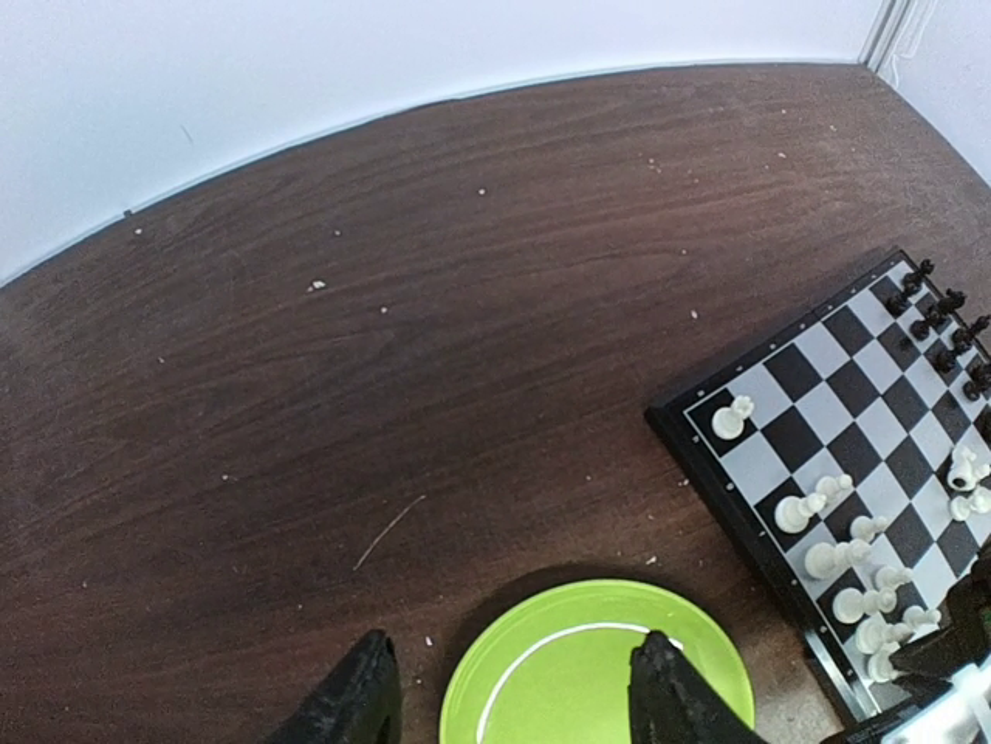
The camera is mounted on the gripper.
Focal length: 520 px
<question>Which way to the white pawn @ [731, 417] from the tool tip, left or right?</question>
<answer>right</answer>
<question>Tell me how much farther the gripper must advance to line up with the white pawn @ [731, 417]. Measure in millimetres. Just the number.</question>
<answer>174</answer>
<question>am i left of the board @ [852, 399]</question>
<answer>Yes.</answer>
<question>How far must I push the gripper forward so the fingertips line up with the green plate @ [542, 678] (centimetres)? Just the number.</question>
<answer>8.4</answer>
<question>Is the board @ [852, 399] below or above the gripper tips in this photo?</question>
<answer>Above.</answer>
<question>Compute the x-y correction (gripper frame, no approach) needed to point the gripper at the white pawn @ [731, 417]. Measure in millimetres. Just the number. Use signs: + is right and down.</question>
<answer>(118, 39)</answer>
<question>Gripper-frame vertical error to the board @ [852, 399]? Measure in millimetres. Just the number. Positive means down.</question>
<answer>35</answer>
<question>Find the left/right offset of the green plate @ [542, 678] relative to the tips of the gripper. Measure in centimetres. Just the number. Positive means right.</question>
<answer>1.4</answer>
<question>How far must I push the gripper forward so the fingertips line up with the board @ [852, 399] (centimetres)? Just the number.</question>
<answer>18.9</answer>
